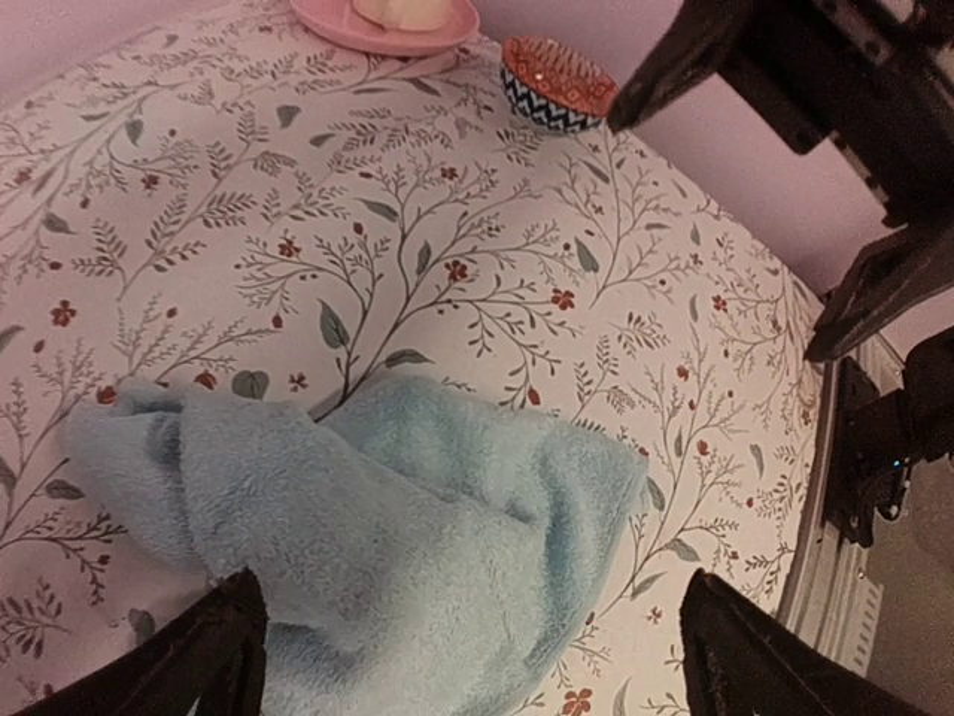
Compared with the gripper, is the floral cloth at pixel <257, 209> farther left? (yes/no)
yes

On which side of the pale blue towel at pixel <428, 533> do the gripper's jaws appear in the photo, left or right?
right

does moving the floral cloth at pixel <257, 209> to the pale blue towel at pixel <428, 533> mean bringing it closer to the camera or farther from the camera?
closer

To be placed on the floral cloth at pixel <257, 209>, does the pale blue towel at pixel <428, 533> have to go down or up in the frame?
up

